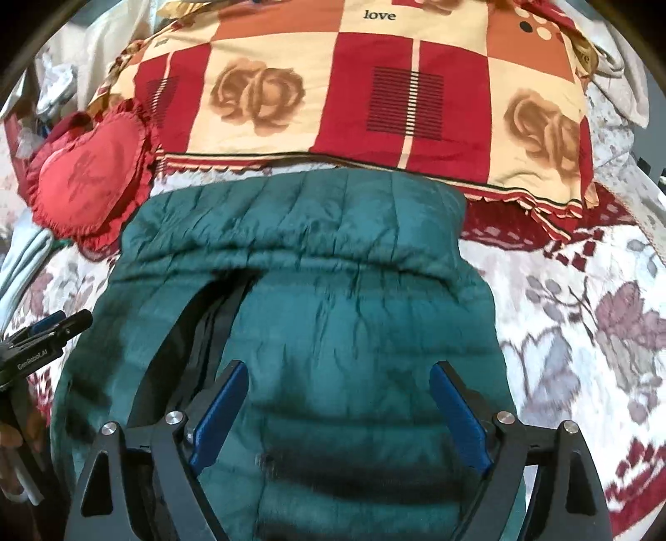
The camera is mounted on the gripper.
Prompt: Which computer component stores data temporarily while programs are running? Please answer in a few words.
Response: Random-access memory (RAM).

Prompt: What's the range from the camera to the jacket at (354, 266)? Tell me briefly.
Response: About 20.7 cm from the camera.

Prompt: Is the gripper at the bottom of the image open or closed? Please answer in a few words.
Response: It is open.

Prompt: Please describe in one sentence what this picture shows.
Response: A gripper with two blue-padded fingers is positioned over a quilted green garment lying on a floral-patterned bed cover, with a checked rose-print pillow and a red heart-shaped cushion nearby.

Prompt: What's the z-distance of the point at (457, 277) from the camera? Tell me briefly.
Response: It's roughly 18.5 cm from the lens.

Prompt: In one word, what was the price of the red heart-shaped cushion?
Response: Unknown

